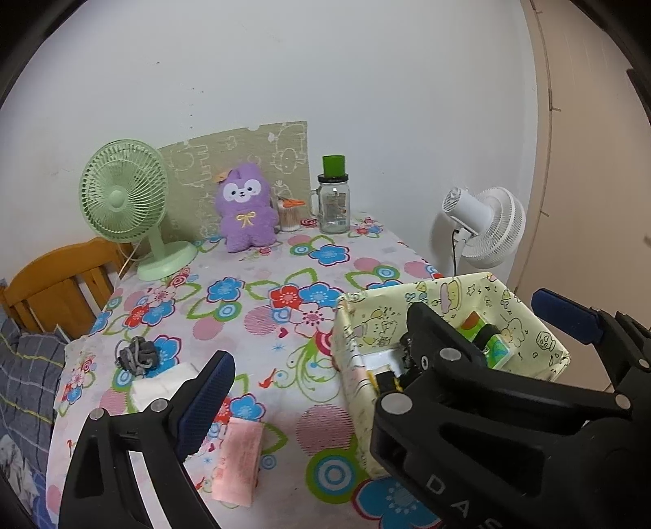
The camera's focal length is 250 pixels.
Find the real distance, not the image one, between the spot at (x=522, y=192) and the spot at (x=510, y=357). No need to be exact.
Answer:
Approximately 1135 millimetres.
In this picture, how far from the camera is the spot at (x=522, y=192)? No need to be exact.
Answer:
The spot at (x=522, y=192) sits about 884 millimetres away.
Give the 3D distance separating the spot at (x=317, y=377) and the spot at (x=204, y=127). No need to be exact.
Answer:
~627 millimetres
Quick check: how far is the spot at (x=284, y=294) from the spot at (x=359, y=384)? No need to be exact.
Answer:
Straight line: 271 millimetres.
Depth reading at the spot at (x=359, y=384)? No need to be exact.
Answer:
160 millimetres, roughly.
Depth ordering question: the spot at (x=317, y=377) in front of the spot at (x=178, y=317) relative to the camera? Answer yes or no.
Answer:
Yes
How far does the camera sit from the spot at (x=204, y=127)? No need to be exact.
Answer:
Approximately 487 millimetres.
